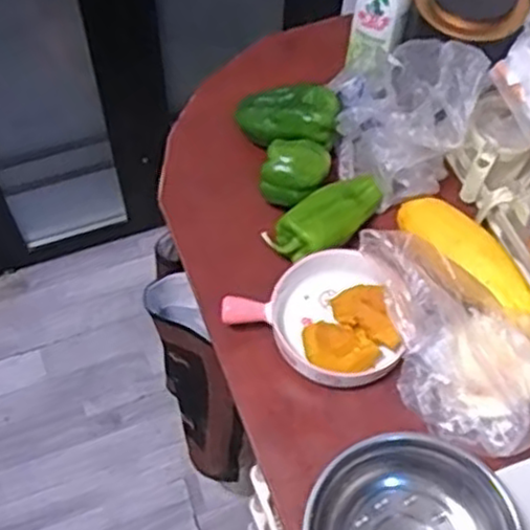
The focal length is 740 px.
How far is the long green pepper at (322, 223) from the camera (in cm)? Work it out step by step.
Opposite edges: (277, 253), (377, 182)
Actual size ≈ 14.0 cm
Size in pixels = √((377 - 277)² + (253 - 182)²) = 123 px
Distance from the camera = focal length × actual size / size in pixels = 740 × 14.0 / 123 = 84.2 cm
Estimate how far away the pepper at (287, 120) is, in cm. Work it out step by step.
Opposite edges: (234, 114), (339, 114)
Actual size ≈ 12.4 cm
Size in pixels = 339 - 234 = 105 px
Distance from the camera = focal length × actual size / size in pixels = 740 × 12.4 / 105 = 87.4 cm
